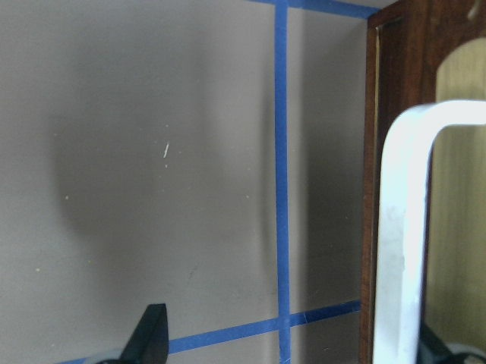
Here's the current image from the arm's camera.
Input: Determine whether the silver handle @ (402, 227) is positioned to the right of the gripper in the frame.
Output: Yes.
